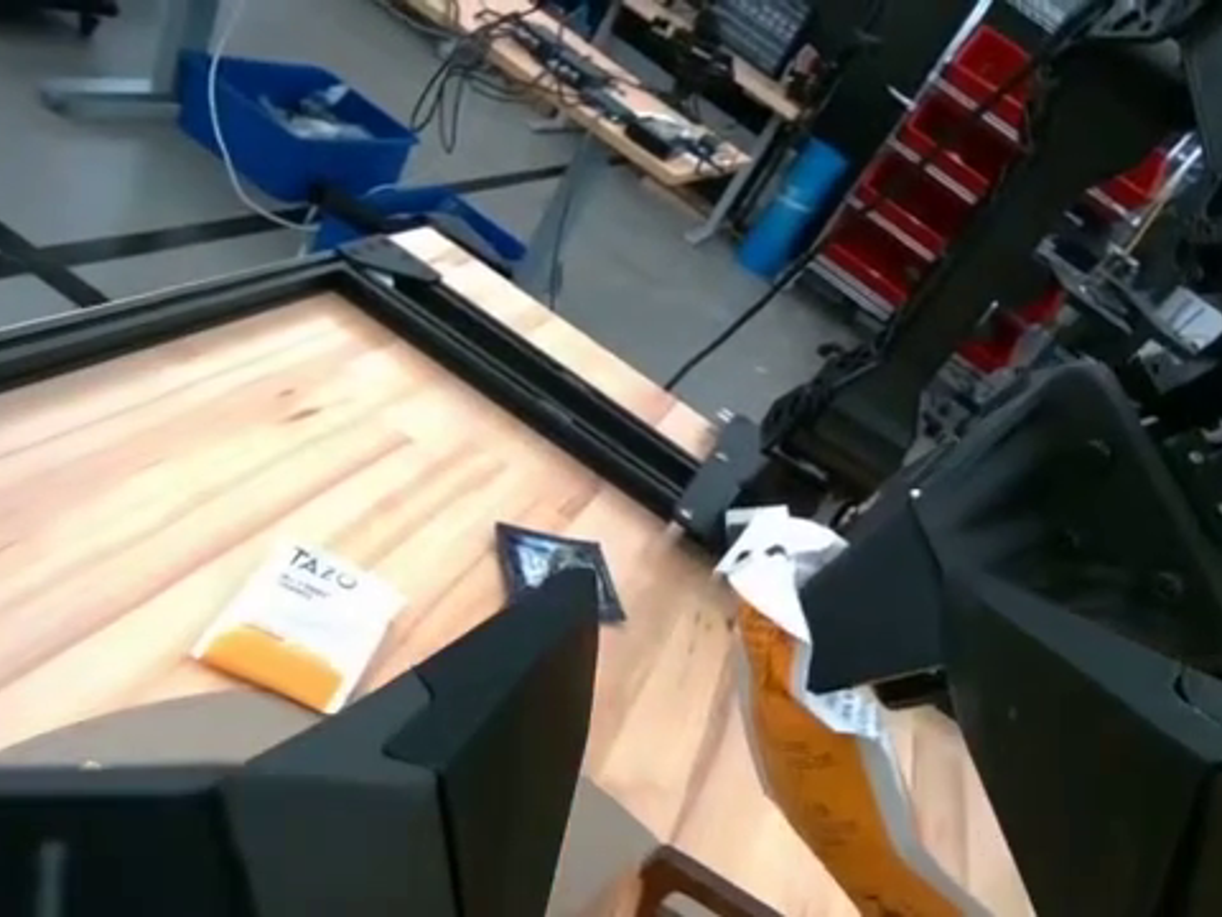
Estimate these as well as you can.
The breadth of the yellow packet near (294, 638) is about 6.7 centimetres.
